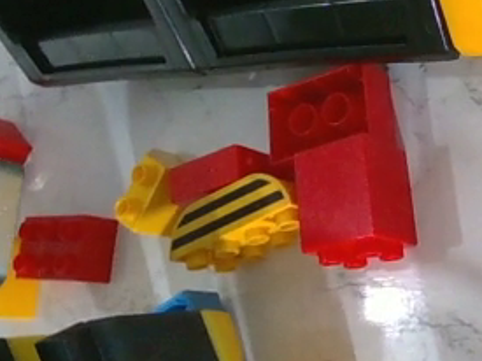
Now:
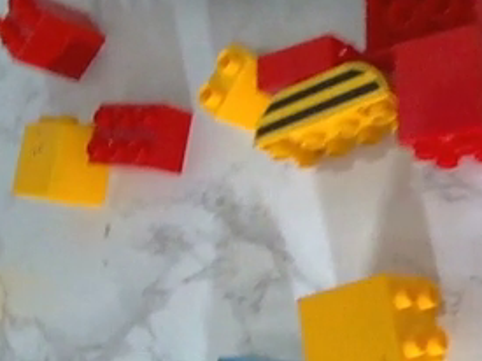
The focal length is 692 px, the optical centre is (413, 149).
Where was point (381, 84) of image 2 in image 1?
[284, 194]
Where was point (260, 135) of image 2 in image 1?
[175, 247]
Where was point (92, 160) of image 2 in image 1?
[20, 274]
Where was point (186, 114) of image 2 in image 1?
[111, 225]
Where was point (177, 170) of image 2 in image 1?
[105, 281]
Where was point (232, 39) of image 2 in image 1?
[150, 146]
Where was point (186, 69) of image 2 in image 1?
[107, 181]
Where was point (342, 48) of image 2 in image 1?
[248, 158]
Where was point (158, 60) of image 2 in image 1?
[83, 168]
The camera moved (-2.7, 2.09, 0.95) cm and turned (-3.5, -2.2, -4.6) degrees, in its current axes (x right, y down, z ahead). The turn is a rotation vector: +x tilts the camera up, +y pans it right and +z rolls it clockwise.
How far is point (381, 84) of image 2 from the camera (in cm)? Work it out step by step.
In image 1: (284, 194)
Lens distortion: small
Without the rotation = (284, 194) rotated by (3.5, 2.2, 4.6) degrees = (310, 142)
Shift in x = 310 - 381 = -71 px
Pixels from centre = 310 - 413 = -103 px
Depth = (focal length * move right - pixels from centre * move ahead) / shift = (692 * (-2.7) - (-103) * 0.95) / (-71) = (-1868.4 - (-97.85)) / (-71) = -1770.55 / (-71) = 24.9 cm
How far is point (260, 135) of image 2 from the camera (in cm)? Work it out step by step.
In image 1: (175, 247)
Lens distortion: small
Without the rotation = (175, 247) rotated by (3.5, 2.2, 4.6) degrees = (200, 185)
Shift in x = 200 - 260 = -60 px
Pixels from centre = 200 - 413 = -213 px
Depth = (focal length * move right - pixels from centre * move ahead) / shift = (692 * (-2.7) - (-213) * 0.95) / (-60) = (-1868.4 - (-202.35)) / (-60) = -1666.05 / (-60) = 27.8 cm
